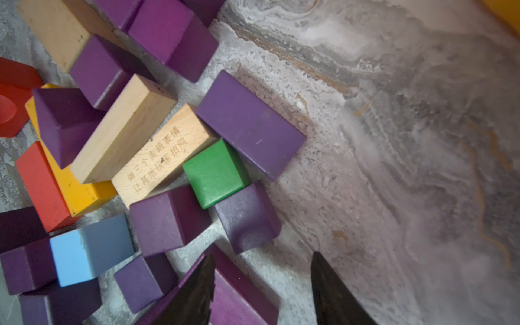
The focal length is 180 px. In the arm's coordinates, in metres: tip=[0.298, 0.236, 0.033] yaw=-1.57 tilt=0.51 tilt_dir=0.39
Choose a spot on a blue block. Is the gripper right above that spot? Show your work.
Blue block: at (90, 247)
Where the gripper would land: (268, 244)
Offset right in the image ≈ -0.108 m
Offset up in the image ≈ -0.001 m
Image right, in the arm's axes = (cos(yaw), sin(yaw)) = (cos(-1.57), sin(-1.57)) = (0.001, -1.000)
Image up, in the arm's axes = (-sin(yaw), cos(yaw)) = (1.000, 0.001)
Move = offset right * image right + offset up * image up = -0.108 * (0.001, -1.000) + (-0.001) * (1.000, 0.001) = (-0.001, 0.108) m
Goal = tip + move = (0.298, 0.236) + (-0.001, 0.108) = (0.297, 0.344) m
Length of the move = sqrt((-0.001)^2 + 0.108^2) = 0.108 m
Lined up (within 0.02 m)? 0.108 >= 0.02, so no
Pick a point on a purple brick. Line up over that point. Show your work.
Purple brick: at (239, 298)
Where the gripper would land: (268, 244)
Offset right in the image ≈ -0.015 m
Offset up in the image ≈ -0.025 m
Image right, in the arm's axes = (cos(yaw), sin(yaw)) = (cos(-1.57), sin(-1.57)) = (0.001, -1.000)
Image up, in the arm's axes = (-sin(yaw), cos(yaw)) = (1.000, 0.001)
Move = offset right * image right + offset up * image up = -0.015 * (0.001, -1.000) + (-0.025) * (1.000, 0.001) = (-0.025, 0.015) m
Goal = tip + move = (0.298, 0.236) + (-0.025, 0.015) = (0.273, 0.251) m
Length of the move = sqrt((-0.025)^2 + 0.015^2) = 0.029 m
Lined up before the move (within 0.02 m)? 0.029 >= 0.02, so no
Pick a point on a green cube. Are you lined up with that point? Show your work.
Green cube: at (215, 172)
Where the gripper would land: (268, 244)
Offset right in the image ≈ -0.029 m
Offset up in the image ≈ 0.044 m
Image right, in the arm's axes = (cos(yaw), sin(yaw)) = (cos(-1.57), sin(-1.57)) = (0.001, -1.000)
Image up, in the arm's axes = (-sin(yaw), cos(yaw)) = (1.000, 0.001)
Move = offset right * image right + offset up * image up = -0.029 * (0.001, -1.000) + 0.044 * (1.000, 0.001) = (0.044, 0.029) m
Goal = tip + move = (0.298, 0.236) + (0.044, 0.029) = (0.342, 0.265) m
Length of the move = sqrt(0.044^2 + 0.029^2) = 0.053 m
Lined up (within 0.02 m)? 0.053 >= 0.02, so no
